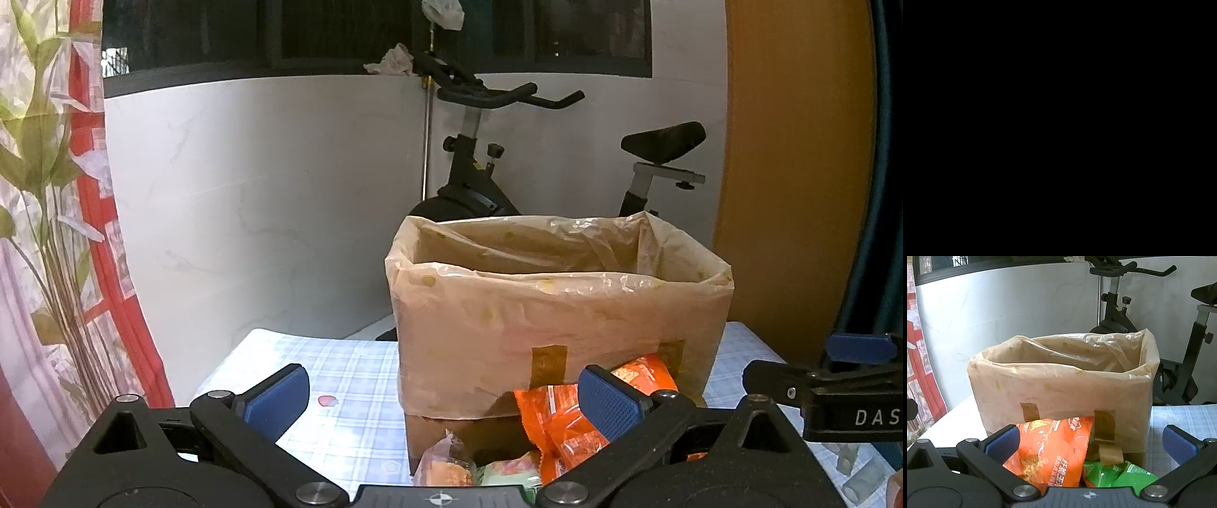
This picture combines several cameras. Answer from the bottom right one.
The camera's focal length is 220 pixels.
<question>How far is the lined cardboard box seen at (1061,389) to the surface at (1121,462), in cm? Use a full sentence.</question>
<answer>As the crow flies, the lined cardboard box seen at (1061,389) to the surface at (1121,462) is 12.8 cm.</answer>
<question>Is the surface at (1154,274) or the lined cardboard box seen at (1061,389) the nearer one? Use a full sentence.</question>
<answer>Of the lined cardboard box seen at (1061,389) and the surface at (1154,274), the one nearer the lens is the lined cardboard box seen at (1061,389).</answer>
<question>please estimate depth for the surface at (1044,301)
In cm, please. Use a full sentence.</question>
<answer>Seen from the camera, the surface at (1044,301) lies at a depth of 159.5 cm.</answer>
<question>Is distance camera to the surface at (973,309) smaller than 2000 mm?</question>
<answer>yes</answer>
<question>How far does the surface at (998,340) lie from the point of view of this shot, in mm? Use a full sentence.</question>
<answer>The depth of the surface at (998,340) is 1470 mm.</answer>
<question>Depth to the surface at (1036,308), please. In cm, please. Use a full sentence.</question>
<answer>From the lens, the surface at (1036,308) is about 157.5 cm away.</answer>
